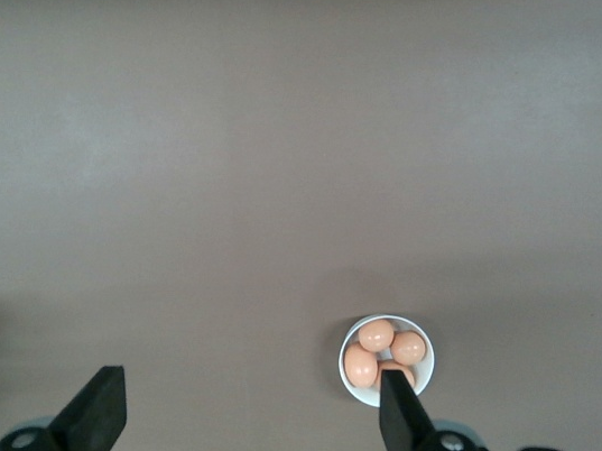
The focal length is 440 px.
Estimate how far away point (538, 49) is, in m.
0.541
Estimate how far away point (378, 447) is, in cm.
59.7
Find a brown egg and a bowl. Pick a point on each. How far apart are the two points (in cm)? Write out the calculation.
Brown egg: pixel (361, 364), depth ≈ 53.9 cm
Bowl: pixel (423, 369), depth ≈ 54.8 cm
Gap in the image plane ≈ 8.1 cm
Depth gap = 54.8 - 53.9 = 0.9 cm
Distance = √(gap in the image plane² + depth gap²) = √(8.1² + 0.9²) = 8.1 cm
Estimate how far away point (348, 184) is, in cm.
56.1
